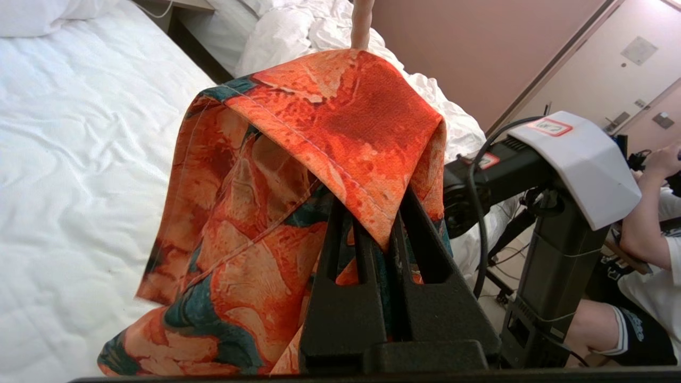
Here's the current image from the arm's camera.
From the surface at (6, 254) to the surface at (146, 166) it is 24.9 cm.
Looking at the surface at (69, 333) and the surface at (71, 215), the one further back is the surface at (71, 215).
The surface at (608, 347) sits 112.3 cm from the camera.
